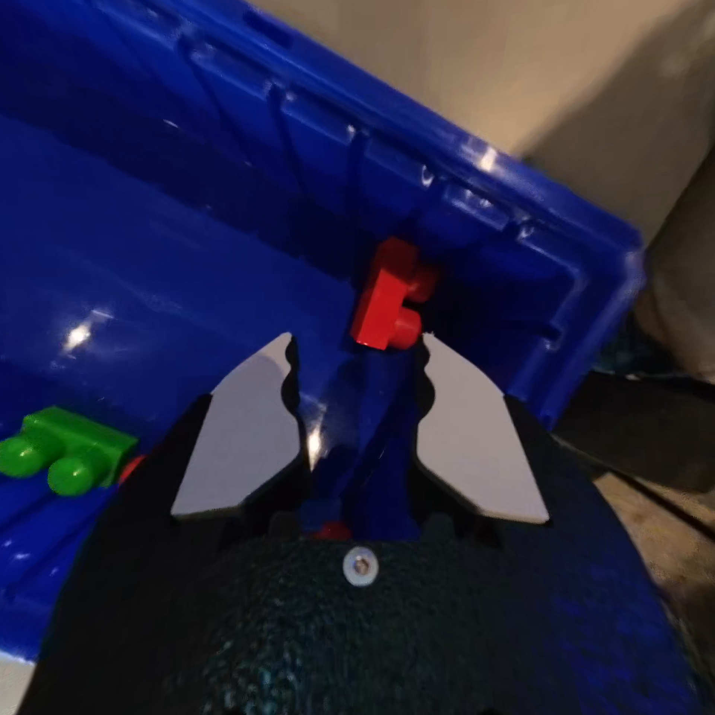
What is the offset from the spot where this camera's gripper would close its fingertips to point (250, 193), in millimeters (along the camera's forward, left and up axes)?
(45, 68, 94)

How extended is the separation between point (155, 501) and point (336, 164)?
134mm

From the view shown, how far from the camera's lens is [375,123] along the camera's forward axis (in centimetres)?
10.0

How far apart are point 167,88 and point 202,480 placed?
171 millimetres

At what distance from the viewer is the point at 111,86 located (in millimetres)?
167

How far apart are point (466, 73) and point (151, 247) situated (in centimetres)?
22.4

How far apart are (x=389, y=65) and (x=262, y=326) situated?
0.584 ft

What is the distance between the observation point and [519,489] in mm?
66

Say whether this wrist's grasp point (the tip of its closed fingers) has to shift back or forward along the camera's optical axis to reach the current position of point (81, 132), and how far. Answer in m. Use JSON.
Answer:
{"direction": "forward", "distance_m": 0.035}

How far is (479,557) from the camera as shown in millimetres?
51

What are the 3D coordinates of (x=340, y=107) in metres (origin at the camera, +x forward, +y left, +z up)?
(0.100, 0.006, 0.084)

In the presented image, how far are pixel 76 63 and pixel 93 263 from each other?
0.103 m

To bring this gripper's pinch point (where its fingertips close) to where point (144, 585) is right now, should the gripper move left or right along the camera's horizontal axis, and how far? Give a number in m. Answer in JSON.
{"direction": "left", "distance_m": 0.036}

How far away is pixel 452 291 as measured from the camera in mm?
203

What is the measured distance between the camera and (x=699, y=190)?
0.701 feet

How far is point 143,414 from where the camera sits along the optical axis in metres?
0.218

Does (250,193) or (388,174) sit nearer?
(388,174)

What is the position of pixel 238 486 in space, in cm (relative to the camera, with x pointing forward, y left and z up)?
(6.6, 2.6, -2.8)

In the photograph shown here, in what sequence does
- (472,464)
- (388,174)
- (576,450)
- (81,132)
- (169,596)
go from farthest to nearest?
(576,450) → (81,132) → (388,174) → (472,464) → (169,596)

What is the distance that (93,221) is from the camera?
190 millimetres

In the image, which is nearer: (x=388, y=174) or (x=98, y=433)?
(x=388, y=174)

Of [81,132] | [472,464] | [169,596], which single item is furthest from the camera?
[81,132]

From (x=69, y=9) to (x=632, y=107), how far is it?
289mm

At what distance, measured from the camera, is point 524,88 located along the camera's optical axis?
184 millimetres

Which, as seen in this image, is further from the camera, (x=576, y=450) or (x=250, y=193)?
(x=576, y=450)

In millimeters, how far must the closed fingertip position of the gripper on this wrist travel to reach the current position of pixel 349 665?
116

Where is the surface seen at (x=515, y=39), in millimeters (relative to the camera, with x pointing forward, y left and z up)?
(178, -94, 189)
